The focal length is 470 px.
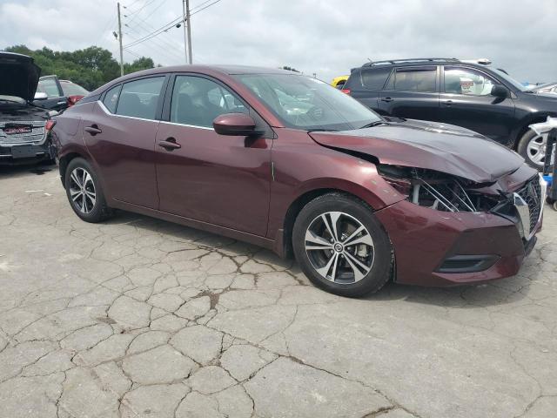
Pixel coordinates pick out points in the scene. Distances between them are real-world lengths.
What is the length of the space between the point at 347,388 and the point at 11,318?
223 cm

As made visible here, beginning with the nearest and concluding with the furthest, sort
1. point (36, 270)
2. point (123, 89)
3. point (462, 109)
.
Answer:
point (36, 270) < point (123, 89) < point (462, 109)

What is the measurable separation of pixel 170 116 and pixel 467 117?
5.10 m

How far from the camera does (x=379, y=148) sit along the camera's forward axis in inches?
123

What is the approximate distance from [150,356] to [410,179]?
1.88 m

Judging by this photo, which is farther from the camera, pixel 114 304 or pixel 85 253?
pixel 85 253

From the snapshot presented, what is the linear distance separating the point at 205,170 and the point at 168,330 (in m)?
1.40

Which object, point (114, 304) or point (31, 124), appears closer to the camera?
point (114, 304)

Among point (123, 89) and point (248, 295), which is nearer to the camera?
point (248, 295)

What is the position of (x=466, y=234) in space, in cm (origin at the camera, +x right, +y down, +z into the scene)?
(114, 16, 287)

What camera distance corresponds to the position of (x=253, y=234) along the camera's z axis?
3.69 meters

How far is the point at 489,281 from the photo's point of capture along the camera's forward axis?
9.92ft

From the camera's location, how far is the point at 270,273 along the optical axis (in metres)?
3.74

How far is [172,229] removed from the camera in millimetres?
4867

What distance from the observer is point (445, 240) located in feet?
9.48

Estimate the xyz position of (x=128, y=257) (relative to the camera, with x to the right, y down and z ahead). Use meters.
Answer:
(-1.32, 0.42, 4.13)

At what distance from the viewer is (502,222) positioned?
9.66 ft

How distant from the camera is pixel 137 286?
11.6 ft

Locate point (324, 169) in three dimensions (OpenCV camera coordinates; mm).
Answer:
(311, -269, 3207)

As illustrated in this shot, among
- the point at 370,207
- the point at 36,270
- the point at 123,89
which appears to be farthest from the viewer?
the point at 123,89

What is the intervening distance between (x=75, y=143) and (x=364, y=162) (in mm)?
3249

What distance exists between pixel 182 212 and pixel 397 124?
2005 mm

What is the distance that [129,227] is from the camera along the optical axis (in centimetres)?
497
